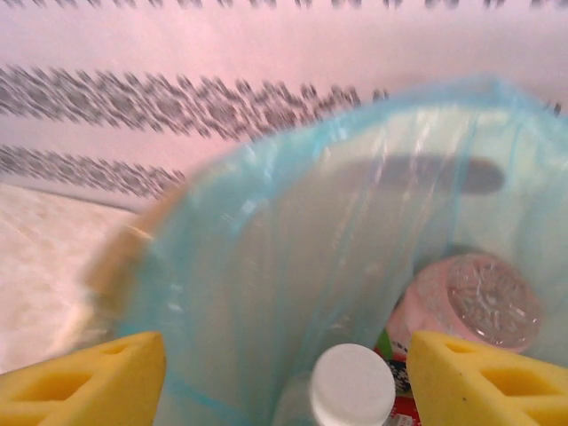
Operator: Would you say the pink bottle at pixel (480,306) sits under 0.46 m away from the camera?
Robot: Yes.
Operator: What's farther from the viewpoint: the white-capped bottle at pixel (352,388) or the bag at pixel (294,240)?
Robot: The bag.
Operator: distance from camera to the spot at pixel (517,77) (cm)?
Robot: About 23.6 cm.
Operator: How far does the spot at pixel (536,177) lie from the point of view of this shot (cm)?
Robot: About 16.5 cm.
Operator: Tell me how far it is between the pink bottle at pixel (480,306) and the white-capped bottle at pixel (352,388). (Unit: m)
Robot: About 0.105 m.
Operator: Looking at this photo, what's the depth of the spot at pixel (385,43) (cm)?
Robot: About 24.4 cm.
